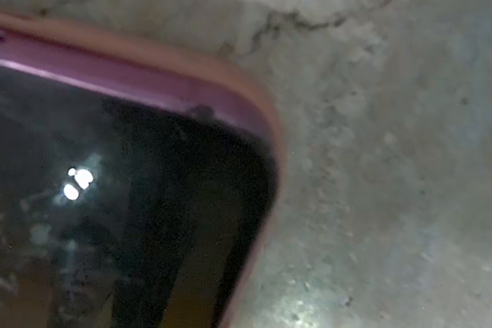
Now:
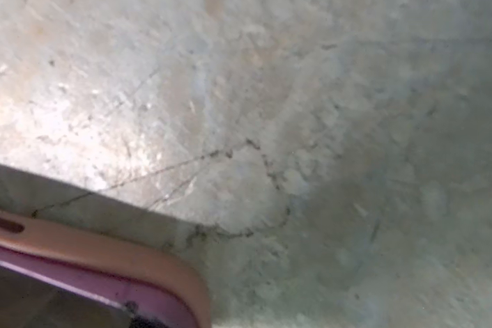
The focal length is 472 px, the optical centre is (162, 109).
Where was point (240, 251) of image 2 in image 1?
[322, 49]
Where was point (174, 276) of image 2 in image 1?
[240, 81]
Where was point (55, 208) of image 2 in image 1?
[72, 5]
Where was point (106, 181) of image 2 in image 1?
out of view
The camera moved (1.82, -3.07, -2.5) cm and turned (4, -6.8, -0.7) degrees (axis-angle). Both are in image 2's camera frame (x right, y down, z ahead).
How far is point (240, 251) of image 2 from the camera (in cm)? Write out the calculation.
In image 1: (322, 49)
Lens distortion: small, but non-square pixels can throw off triangulation
Depth by eye ≈ 9.7 cm
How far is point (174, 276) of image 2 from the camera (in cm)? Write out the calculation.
In image 1: (240, 81)
Lens distortion: small, but non-square pixels can throw off triangulation
Depth by eye ≈ 9.6 cm
